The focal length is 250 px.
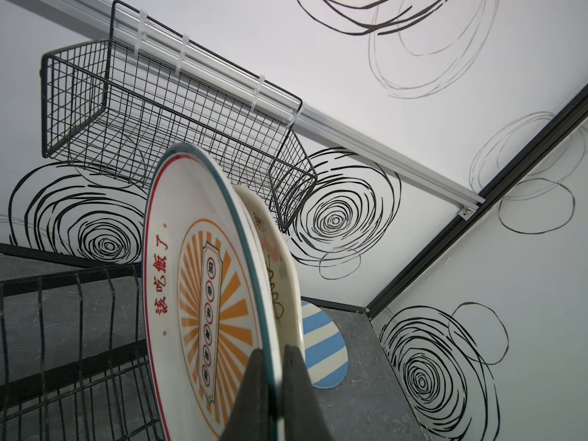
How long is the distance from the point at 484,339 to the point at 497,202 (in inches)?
11.71

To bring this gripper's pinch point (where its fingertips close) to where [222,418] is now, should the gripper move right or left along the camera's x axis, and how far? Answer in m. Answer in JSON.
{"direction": "left", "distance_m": 0.035}

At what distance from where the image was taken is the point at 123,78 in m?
0.32

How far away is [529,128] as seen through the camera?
0.55m

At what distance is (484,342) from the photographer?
1.919 feet

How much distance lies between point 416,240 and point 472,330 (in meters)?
0.22

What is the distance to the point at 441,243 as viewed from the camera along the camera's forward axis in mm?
693

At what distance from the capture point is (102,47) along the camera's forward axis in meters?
0.29

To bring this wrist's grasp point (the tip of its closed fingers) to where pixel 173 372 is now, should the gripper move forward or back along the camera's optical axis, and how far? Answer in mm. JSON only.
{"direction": "forward", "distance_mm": 87}

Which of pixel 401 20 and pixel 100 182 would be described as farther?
pixel 100 182

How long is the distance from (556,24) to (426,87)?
20.9 centimetres

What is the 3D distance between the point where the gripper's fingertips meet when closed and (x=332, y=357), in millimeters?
571

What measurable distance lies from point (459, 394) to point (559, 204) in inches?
17.12

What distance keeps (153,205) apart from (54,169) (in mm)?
386

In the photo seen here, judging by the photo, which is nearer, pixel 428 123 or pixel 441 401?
pixel 428 123

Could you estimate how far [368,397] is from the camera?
576mm

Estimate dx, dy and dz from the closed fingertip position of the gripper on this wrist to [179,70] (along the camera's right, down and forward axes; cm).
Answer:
(-14.9, -24.0, 22.7)

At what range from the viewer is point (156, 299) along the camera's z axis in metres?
0.20

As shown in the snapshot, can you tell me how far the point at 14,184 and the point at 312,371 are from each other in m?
0.66

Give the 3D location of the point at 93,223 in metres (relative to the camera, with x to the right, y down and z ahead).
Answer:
(-0.406, 0.006, 0.466)

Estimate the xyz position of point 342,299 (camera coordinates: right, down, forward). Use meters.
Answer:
(0.148, 0.230, 0.785)

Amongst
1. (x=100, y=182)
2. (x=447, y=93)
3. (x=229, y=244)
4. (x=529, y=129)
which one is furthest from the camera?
(x=529, y=129)

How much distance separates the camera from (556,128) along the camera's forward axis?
54.5cm

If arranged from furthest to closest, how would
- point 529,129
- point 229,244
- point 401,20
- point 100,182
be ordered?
point 529,129 → point 100,182 → point 401,20 → point 229,244

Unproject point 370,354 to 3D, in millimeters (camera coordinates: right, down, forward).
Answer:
(201, 333, 677)

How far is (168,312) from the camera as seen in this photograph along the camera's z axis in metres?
0.20
